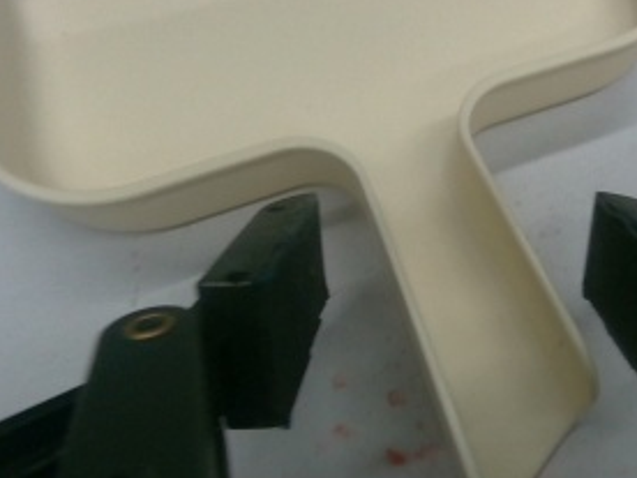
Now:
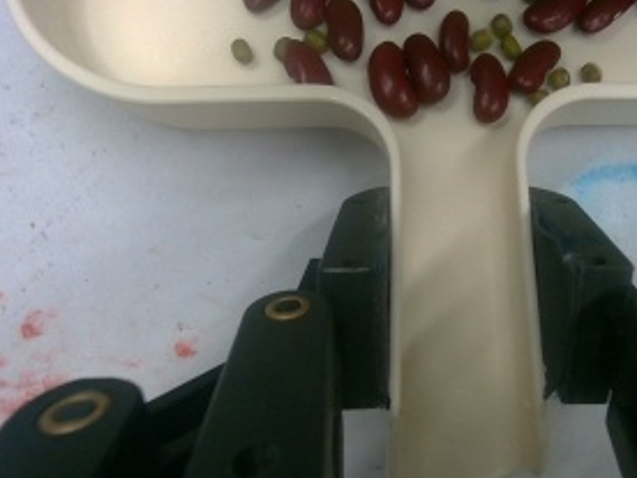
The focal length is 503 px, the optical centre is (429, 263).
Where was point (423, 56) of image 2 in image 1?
moved
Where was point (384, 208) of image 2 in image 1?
on the gripper
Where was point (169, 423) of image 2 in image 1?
on the gripper
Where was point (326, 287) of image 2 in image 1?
on the gripper
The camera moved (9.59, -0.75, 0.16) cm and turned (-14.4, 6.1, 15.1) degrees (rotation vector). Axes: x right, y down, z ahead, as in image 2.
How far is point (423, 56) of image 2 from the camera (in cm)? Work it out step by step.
In image 1: it moved, so can't triangulate
Estimated depth ≈ 10.2 cm
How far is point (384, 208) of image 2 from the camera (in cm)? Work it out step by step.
In image 1: it moves with the camera, so can't triangulate
Estimated depth ≈ 9.3 cm
